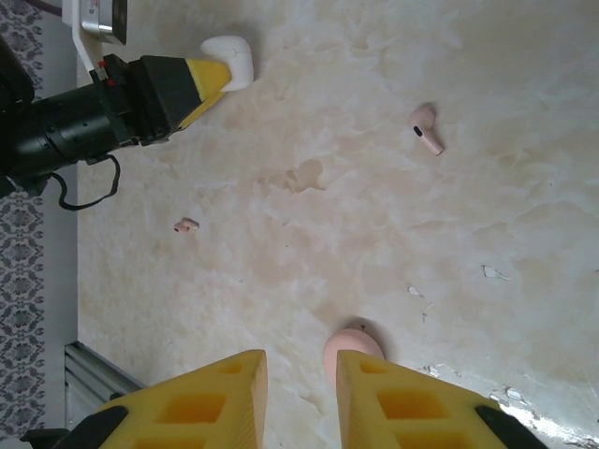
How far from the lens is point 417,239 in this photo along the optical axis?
0.25 m

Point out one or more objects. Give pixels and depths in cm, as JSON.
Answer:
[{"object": "earbud", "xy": [423, 119], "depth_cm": 23.7}, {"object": "pale charging case", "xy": [232, 59], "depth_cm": 32.2}]

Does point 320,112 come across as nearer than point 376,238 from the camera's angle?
No

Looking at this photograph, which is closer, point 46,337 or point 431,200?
point 431,200

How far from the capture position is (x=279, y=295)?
336mm

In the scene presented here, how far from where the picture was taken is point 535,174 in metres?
0.21

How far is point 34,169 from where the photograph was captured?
11.56 inches

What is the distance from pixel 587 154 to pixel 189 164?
1.188 feet

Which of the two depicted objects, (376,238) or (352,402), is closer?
(352,402)

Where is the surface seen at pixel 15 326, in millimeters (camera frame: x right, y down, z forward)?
(-499, 173, 638)

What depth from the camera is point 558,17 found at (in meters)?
0.20

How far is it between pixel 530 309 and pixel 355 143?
0.16m

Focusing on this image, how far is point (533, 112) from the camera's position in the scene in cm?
20.6

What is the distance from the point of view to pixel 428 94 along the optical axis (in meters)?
0.24

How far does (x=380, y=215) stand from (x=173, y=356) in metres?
0.33

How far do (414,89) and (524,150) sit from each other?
0.270 ft

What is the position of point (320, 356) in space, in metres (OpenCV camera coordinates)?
(0.017, 0.107, 0.307)

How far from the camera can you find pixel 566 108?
0.20 m
